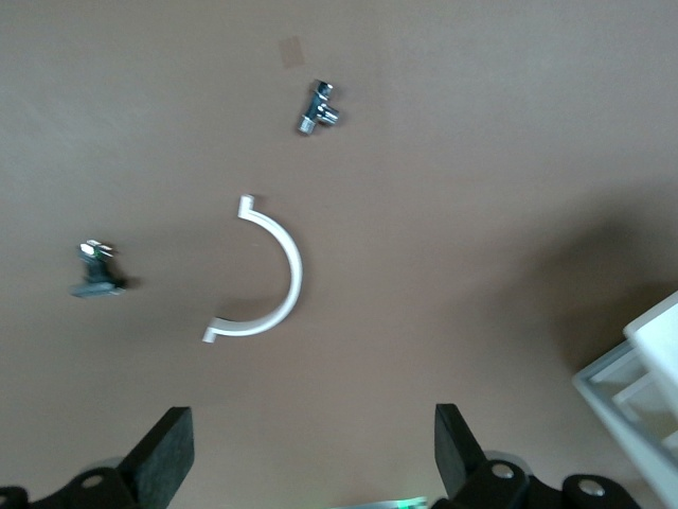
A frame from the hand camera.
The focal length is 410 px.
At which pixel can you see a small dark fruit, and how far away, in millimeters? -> not in this picture
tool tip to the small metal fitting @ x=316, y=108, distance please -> 374 mm
